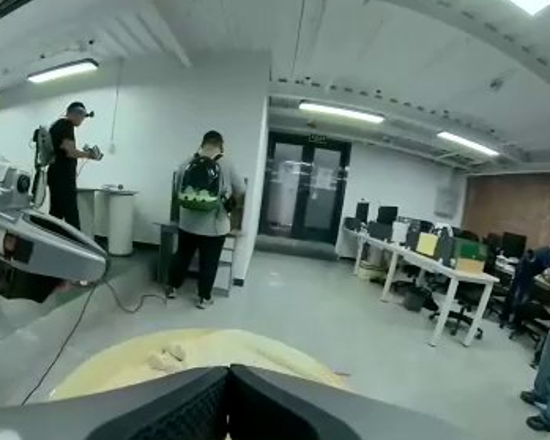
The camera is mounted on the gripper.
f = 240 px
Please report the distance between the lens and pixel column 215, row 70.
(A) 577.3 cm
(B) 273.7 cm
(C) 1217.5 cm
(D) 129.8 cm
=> B
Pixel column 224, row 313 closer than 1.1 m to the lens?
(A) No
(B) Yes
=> A
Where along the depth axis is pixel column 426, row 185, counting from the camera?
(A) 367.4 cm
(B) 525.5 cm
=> B
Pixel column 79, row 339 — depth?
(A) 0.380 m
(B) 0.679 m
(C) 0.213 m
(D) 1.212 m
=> D
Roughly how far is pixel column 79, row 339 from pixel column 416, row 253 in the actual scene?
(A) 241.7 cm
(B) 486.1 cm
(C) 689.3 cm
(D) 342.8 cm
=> D
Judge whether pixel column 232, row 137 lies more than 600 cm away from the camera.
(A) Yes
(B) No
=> B
